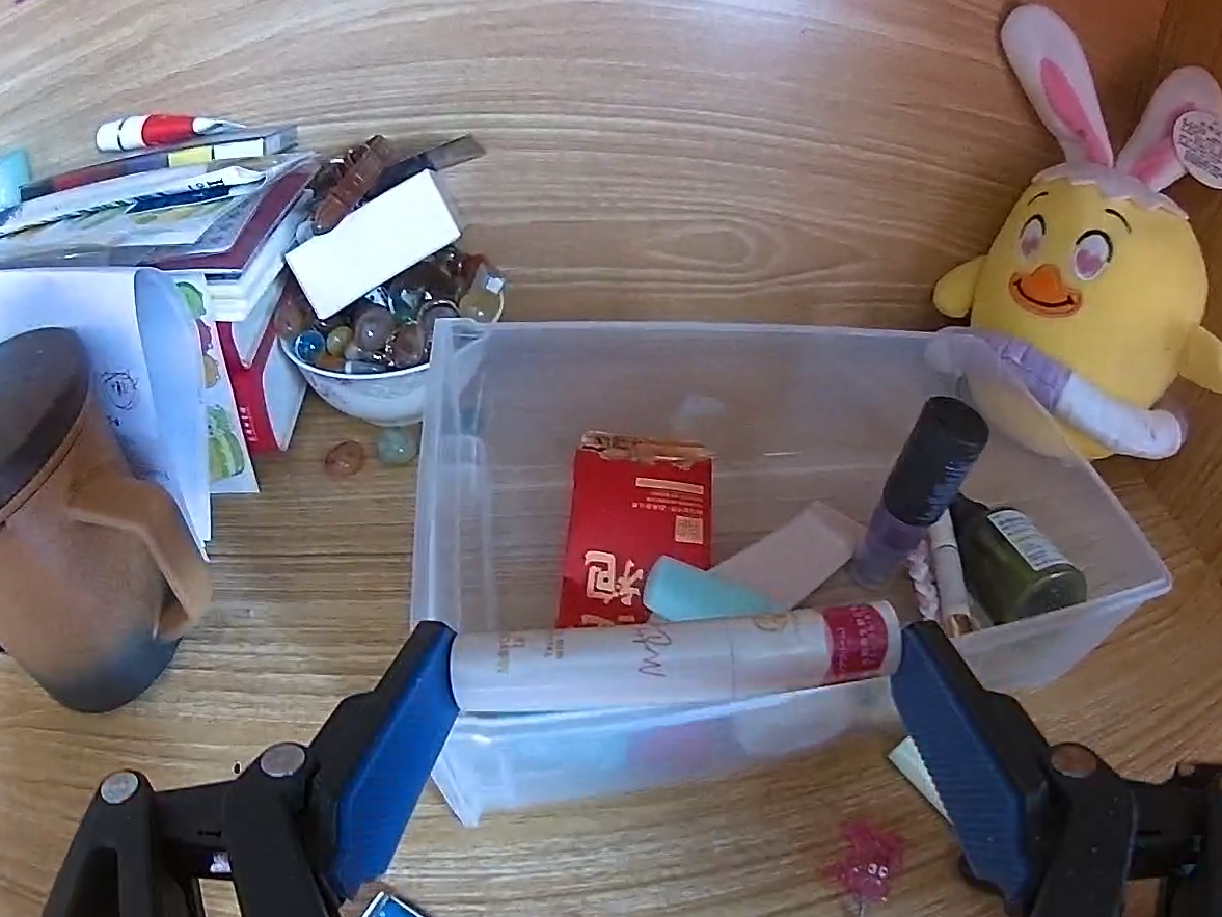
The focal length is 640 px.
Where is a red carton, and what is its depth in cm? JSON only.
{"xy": [636, 495], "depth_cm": 24.6}
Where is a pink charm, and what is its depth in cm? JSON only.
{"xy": [873, 861], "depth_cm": 17.7}
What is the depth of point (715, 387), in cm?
27.8
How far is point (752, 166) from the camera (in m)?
0.328
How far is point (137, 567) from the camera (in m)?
0.154
